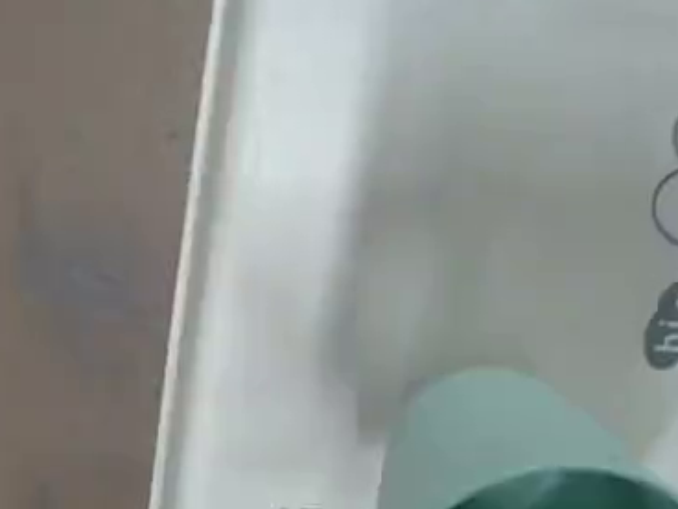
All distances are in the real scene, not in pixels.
1. I'd like to know the distance between the spot at (457, 102) and the spot at (100, 485).
16 cm
2. Along the viewing direction, how far away is the spot at (387, 161)?
19 cm
3. Give the 3D distance separating the spot at (80, 253) and the spot at (402, 176).
9 cm
4. Depth of the spot at (402, 176) from the viewer?
20 cm
5. Give an estimate of the distance between the spot at (387, 161) and the spot at (371, 390).
7 cm
6. From the camera, how far is the spot at (371, 390)?
21 cm
7. Depth to the spot at (457, 102), please.
19 cm
8. The spot at (596, 87) is how far from the camera?
19 cm
